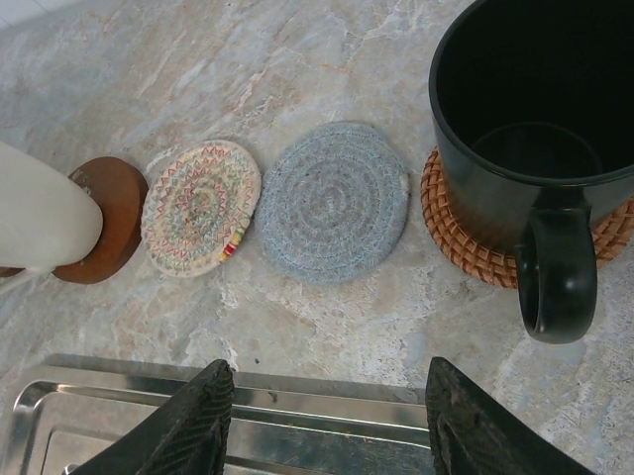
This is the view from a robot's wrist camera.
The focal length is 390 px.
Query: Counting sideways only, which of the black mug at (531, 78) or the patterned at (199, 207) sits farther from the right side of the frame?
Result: the patterned
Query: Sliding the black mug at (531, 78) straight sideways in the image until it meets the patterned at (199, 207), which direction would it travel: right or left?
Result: left
